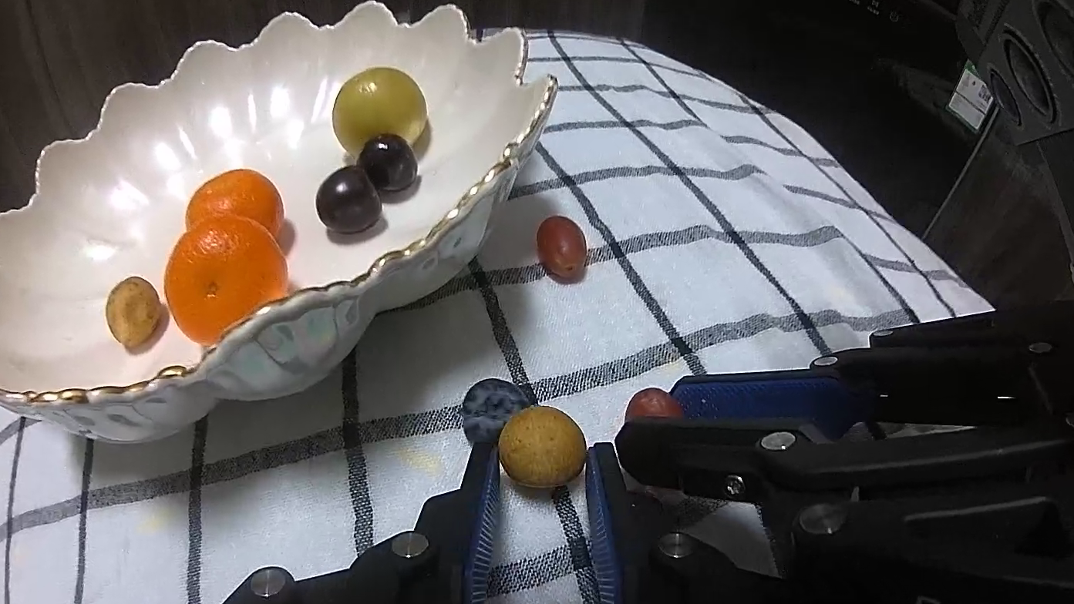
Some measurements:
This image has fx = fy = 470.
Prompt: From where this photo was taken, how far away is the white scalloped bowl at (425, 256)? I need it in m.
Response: About 0.110m.

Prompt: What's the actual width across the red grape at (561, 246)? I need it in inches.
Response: 0.8in wide.

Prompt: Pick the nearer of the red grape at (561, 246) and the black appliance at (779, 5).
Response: The red grape is the nearer one.

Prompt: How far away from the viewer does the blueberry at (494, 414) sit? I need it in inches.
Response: Close to 5.3in.

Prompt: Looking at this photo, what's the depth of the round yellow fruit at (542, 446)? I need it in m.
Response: About 0.118m.

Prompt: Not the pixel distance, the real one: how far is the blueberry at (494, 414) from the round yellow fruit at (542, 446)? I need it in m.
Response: 0.022m or so.

